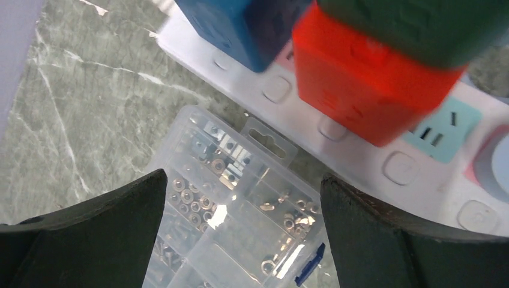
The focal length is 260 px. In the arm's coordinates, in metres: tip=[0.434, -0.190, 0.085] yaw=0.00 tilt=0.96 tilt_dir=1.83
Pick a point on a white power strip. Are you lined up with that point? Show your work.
White power strip: pixel (427, 186)
Spot straight below the gripper: (275, 169)
Gap right in the image ≈ 0.096 m
Gap up in the image ≈ -0.003 m
Image right, in the arm's axes = (cos(yaw), sin(yaw)) = (cos(0.00), sin(0.00)) = (1.000, 0.000)
Image up, in the arm's axes = (-sin(yaw), cos(yaw)) = (0.000, 1.000)
Move = gap right · image right + gap up · image up = 0.096 · (1.000, 0.000) + (-0.003) · (0.000, 1.000) = (0.096, -0.003) m
New position = tip + move = (0.434, -0.190) + (0.096, -0.003) = (0.530, -0.193) m
Length of the move = √(0.096² + (-0.003)²) = 0.096 m
Lined up (within 0.02 m)? 0.096 ≥ 0.02, so no
